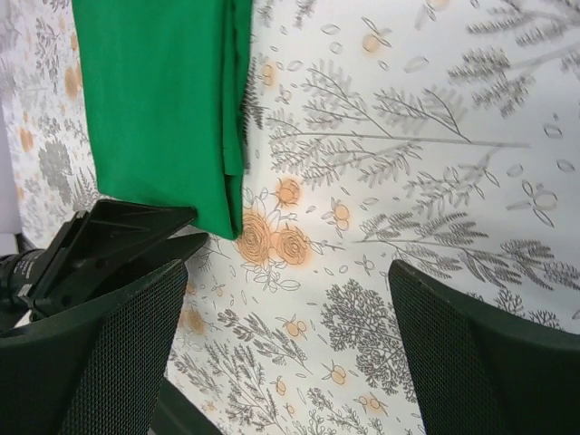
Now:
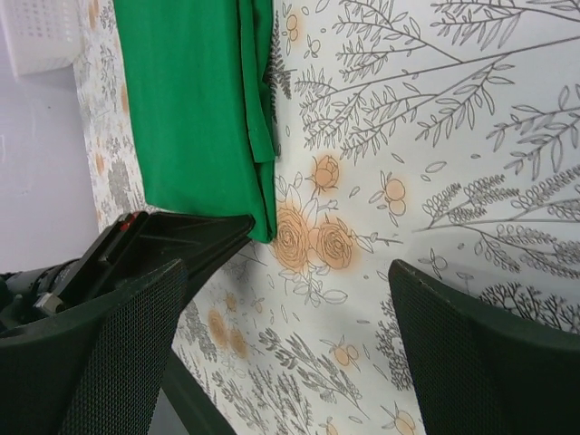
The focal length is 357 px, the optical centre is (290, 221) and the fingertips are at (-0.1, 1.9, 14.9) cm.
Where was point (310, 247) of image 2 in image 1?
[271, 247]
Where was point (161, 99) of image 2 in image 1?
[132, 104]
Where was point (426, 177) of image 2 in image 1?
[363, 207]
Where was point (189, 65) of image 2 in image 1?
[167, 81]
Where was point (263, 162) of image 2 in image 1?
[233, 175]
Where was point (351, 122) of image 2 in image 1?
[311, 159]
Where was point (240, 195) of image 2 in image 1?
[209, 198]
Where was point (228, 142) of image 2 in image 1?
[204, 156]
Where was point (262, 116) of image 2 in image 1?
[236, 138]
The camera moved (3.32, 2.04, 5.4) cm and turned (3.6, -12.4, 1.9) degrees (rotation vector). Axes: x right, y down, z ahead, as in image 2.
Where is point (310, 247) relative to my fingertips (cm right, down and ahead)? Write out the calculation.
Match in image 1: (271, 247)
Lens distortion: small
Without the rotation = (271, 247) rotated by (-3.6, 12.4, -1.9) degrees = (350, 270)
Parallax in x = 350 - 310 = 40 px
Pixels from centre = 350 - 290 = 60 px
Depth = (focal length * move right - pixels from centre * move ahead) / parallax = (357 * 3.32 - 60 * 5.4) / 40 = (1185.24 - 324) / 40 = 861.24 / 40 = 21.5 cm
Right of the camera = (x - centre x) * depth / focal length = (310 - 290) * 21.5 / 357 = 1.2 cm
Down from the camera = (y - centre y) * depth / focal length = (247 - 221) * 21.5 / 357 = 1.6 cm
Offset = (right, down, depth) - fingertips = (1.2, 1.6, 21.5) - (-0.1, 1.9, 14.9) = (1.3, -0.3, 6.6) cm
Between the fingers? no
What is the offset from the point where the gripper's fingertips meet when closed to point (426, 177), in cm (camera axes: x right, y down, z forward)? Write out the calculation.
Match in image 1: (363, 207)
Lens distortion: small
Without the rotation = (363, 207) rotated by (-3.6, 12.4, -1.9) degrees = (448, 225)
Parallax in y = 225 - 177 = 48 px
Pixels from centre = 225 - 221 = 4 px
Depth = (focal length * move down - pixels from centre * move ahead) / parallax = (357 * 2.04 - 4 * 5.4) / 48 = (728.28 - 21.6) / 48 = 706.68 / 48 = 14.7 cm
Right of the camera = (x - centre x) * depth / focal length = (426 - 290) * 14.7 / 357 = 5.6 cm
Down from the camera = (y - centre y) * depth / focal length = (177 - 221) * 14.7 / 357 = -1.8 cm
Offset = (right, down, depth) - fingertips = (5.6, -1.8, 14.7) - (-0.1, 1.9, 14.9) = (5.7, -3.7, -0.2) cm
Between the fingers? no
